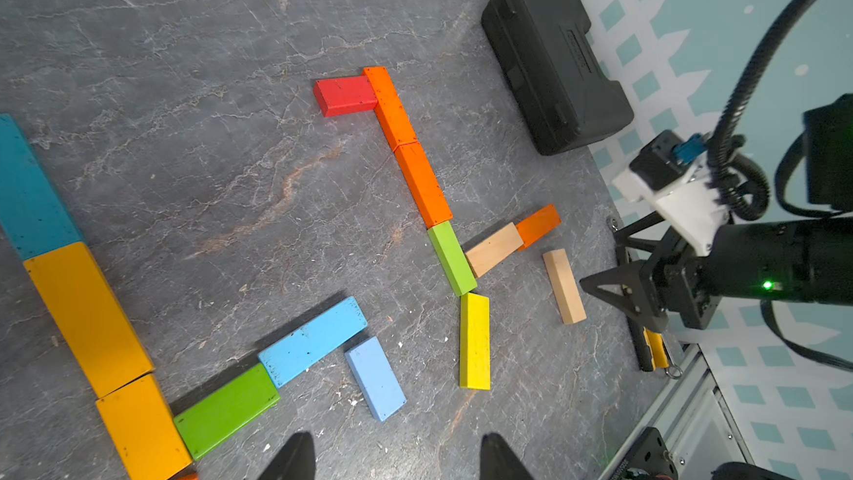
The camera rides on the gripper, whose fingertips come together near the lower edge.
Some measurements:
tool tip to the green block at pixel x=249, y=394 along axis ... 4.1 in
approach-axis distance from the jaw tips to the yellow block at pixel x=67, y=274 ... 4.6 in
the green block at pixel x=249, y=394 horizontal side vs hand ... Left
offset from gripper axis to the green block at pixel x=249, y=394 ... Left by 4.0 in and down by 3.6 in
